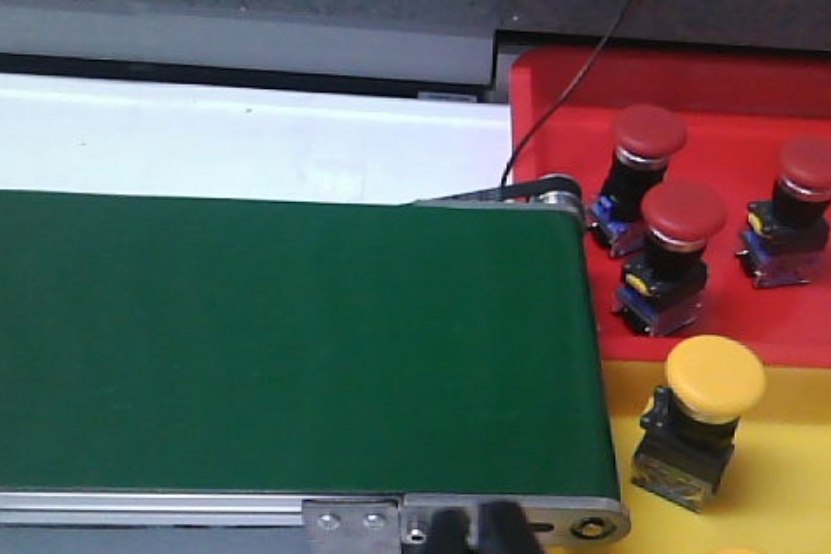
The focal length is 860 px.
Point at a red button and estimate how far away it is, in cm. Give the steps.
Pixel: (647, 130)
Edge pixels: (613, 123), (685, 141)
Size in the image = √((685 - 613)² + (141 - 123)²) = 74 px
True size ≈ 3.6 cm
Depth = focal length · true size / size in the image = 860 · 3.6 / 74 = 41.8 cm
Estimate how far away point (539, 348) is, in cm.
34.3
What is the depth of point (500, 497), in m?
0.299
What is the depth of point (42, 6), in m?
0.521
